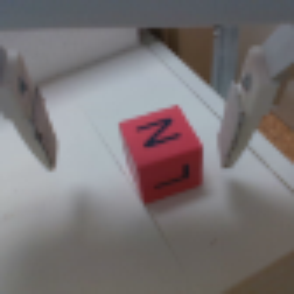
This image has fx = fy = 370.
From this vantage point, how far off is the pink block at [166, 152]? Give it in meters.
0.178 meters.
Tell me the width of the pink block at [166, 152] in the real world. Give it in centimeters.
3.6 centimeters.
